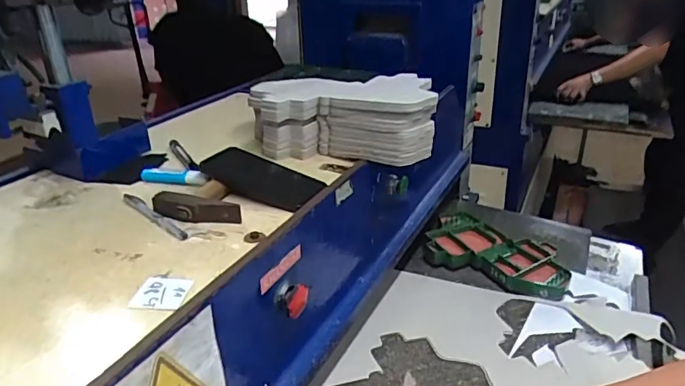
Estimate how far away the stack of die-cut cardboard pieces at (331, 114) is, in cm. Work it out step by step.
Edges: (248, 103), (437, 103)
Physical size across the line of sight: about 29.3 cm
Size in pixels = 437 - 248 = 189 px
Focal length: about 510 px
Depth = focal length * physical size / size in pixels = 510 * 29.3 / 189 = 79.1 cm
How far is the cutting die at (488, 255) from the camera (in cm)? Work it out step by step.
Edges: (426, 232), (570, 281)
Physical size across the line of sight: about 31.5 cm
Size in pixels = sqrt((570 - 426)^2 + (281 - 232)^2) = 152 px
Depth = focal length * physical size / size in pixels = 510 * 31.5 / 152 = 105.7 cm
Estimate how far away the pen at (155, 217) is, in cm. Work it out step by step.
Edges: (123, 194), (187, 238)
Physical size across the line of sight: about 9.2 cm
Size in pixels = sqrt((187 - 123)^2 + (238 - 194)^2) = 78 px
Depth = focal length * physical size / size in pixels = 510 * 9.2 / 78 = 60.2 cm
